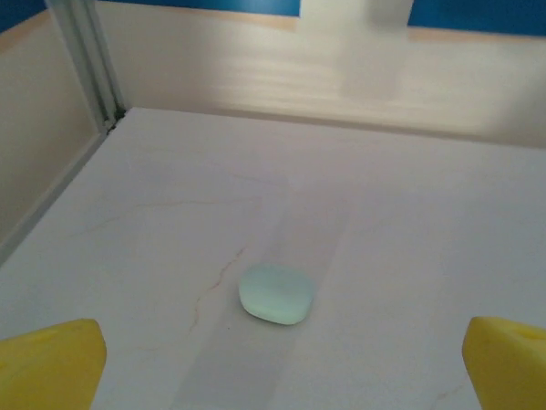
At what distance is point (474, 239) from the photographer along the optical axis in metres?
0.344

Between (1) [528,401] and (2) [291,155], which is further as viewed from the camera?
(2) [291,155]

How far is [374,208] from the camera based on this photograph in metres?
0.372

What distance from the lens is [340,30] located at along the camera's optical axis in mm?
422

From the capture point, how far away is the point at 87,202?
0.371 m

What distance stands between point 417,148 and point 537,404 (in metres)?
0.418

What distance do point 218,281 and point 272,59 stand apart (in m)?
0.296

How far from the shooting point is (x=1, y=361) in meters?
0.072

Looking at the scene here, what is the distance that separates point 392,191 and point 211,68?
0.930 feet

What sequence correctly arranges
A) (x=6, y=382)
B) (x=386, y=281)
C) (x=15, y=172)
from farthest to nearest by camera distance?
(x=15, y=172)
(x=386, y=281)
(x=6, y=382)

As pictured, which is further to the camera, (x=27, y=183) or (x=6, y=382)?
(x=27, y=183)

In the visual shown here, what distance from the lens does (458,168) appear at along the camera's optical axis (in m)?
0.422

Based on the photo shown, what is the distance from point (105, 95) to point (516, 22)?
52.1 cm

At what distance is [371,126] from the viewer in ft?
1.630

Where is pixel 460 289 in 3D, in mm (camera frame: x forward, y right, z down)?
(305, 162, 72)

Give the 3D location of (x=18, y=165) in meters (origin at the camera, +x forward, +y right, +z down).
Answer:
(0.392, -0.278, -0.043)

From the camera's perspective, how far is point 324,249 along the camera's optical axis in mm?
333
